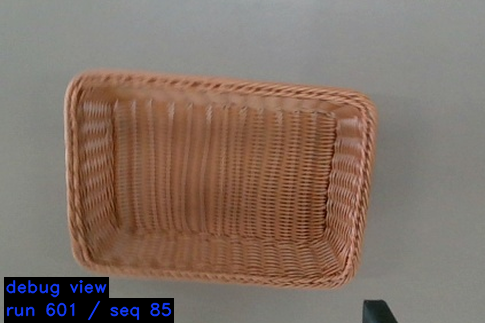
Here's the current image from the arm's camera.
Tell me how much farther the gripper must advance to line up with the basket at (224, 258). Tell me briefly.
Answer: About 37.5 centimeters, forward only.
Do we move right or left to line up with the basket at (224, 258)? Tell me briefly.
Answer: Left, as far as I can tell.
